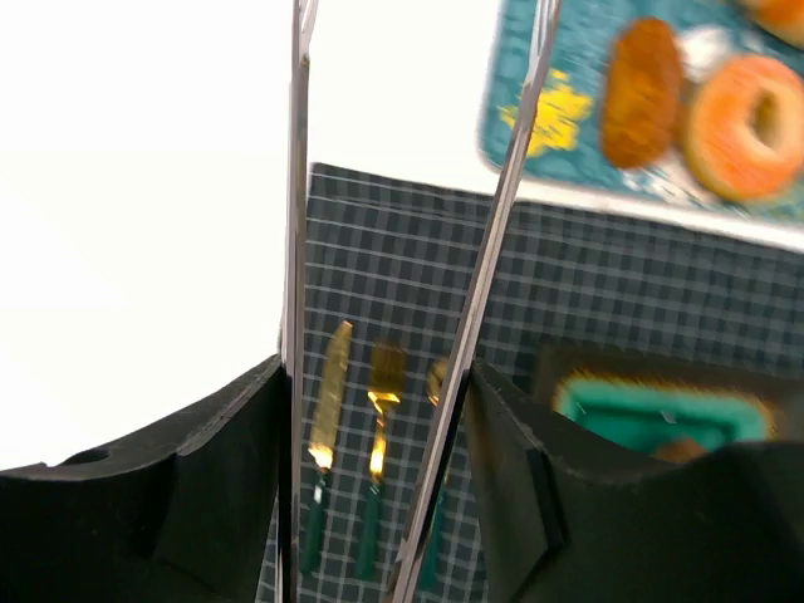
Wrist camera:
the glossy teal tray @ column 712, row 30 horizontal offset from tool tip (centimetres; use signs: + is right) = 23
